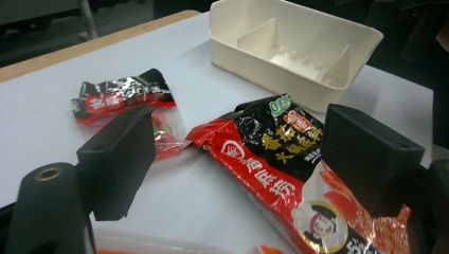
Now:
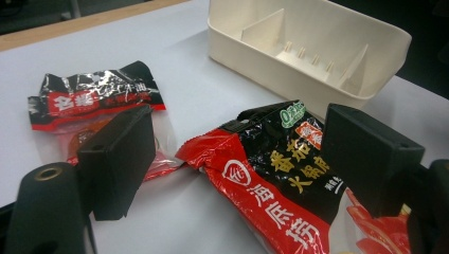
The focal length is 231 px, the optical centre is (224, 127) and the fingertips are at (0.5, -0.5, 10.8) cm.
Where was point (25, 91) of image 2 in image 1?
[69, 95]
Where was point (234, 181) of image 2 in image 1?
[231, 156]
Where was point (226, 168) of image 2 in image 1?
[225, 146]
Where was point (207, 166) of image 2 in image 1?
[209, 144]
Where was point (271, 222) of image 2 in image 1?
[258, 183]
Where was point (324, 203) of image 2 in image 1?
[302, 169]
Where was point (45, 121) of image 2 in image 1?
[85, 117]
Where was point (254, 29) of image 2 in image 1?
[249, 37]
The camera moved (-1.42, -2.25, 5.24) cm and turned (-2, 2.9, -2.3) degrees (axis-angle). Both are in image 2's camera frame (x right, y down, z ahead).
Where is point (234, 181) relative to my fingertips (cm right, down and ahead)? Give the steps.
Match in image 1: (231, 156)
Lens distortion: small
With the camera's turn undone = (231, 156) rotated by (2, -2.9, 2.3) degrees = (218, 148)
Disparity in y = 148 - 181 = -33 px
Pixels from centre = 148 - 127 = 21 px
Depth = (focal length · move down - pixels from centre · move ahead) / disparity = (231 · (-2.25) - 21 · 5.24) / (-33) = (-519.75 - 110.04) / (-33) = -629.79 / (-33) = 19.1 cm
Right of the camera = (x - centre x) · depth / focal length = (234 - 224) · 19.1 / 231 = 0.8 cm
Down from the camera = (y - centre y) · depth / focal length = (181 - 127) · 19.1 / 231 = 4.5 cm
Offset = (right, down, depth) - fingertips = (0.8, 4.5, 19.1) - (0.5, -0.5, 10.8) = (0.3, 5.0, 8.3) cm
Is that point where the fingertips would close? no
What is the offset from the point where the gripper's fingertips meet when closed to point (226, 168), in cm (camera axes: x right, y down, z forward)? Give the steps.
Match in image 1: (225, 146)
Lens distortion: small
With the camera's turn undone = (225, 146) rotated by (2, -2.9, 2.3) degrees = (213, 138)
Disparity in y = 138 - 168 = -30 px
Pixels from centre = 138 - 127 = 11 px
Depth = (focal length · move down - pixels from centre · move ahead) / disparity = (231 · (-2.25) - 11 · 5.24) / (-30) = (-519.75 - 57.64) / (-30) = -577.39 / (-30) = 19.2 cm
Right of the camera = (x - centre x) · depth / focal length = (226 - 224) · 19.2 / 231 = 0.2 cm
Down from the camera = (y - centre y) · depth / focal length = (168 - 127) · 19.2 / 231 = 3.4 cm
Offset = (right, down, depth) - fingertips = (0.2, 3.4, 19.2) - (0.5, -0.5, 10.8) = (-0.3, 3.9, 8.4) cm
Is that point where the fingertips would close? no
